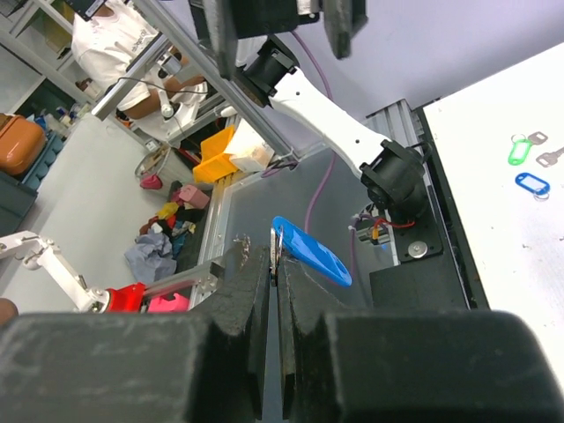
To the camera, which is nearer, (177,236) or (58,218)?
(58,218)

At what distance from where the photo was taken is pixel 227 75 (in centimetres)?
14.5

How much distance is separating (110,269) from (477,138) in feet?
7.615

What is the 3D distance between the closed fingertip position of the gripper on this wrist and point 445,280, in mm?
440

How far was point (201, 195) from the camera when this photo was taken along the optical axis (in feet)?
8.695

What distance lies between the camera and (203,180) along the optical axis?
1.073 metres

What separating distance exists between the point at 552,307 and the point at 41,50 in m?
3.188

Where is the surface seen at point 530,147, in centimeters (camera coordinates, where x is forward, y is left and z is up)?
(53.5, -39.1, 9.8)

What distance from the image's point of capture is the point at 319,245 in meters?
0.145

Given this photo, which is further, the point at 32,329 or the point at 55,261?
the point at 55,261

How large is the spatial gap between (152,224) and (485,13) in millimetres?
2374

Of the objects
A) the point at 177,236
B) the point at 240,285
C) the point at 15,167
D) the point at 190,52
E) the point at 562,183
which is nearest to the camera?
the point at 240,285

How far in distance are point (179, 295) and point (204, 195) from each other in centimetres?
185.8

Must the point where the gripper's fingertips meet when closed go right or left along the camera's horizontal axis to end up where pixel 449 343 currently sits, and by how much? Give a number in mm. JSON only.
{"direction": "right", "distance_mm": 19}

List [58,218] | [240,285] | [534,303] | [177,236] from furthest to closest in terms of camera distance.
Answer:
[177,236]
[58,218]
[534,303]
[240,285]

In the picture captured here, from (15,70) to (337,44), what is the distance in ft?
10.514

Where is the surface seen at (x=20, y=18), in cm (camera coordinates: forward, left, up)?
(225.5, 170.1, 125.5)

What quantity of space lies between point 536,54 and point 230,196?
76.0cm

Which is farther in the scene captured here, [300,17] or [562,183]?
[562,183]

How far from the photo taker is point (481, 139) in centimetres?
59.5

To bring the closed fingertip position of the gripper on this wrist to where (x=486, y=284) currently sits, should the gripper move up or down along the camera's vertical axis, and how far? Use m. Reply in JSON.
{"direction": "down", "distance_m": 0.083}

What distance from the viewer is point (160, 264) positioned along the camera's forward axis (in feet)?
7.806

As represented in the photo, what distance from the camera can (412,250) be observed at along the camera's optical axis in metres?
0.555

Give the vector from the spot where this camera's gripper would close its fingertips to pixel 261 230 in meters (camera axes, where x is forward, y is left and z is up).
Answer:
(0.669, 0.041, -0.029)

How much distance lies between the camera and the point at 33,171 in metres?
2.140

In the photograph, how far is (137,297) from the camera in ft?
3.014

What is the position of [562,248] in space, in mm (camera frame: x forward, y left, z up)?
(439, -362, -48)
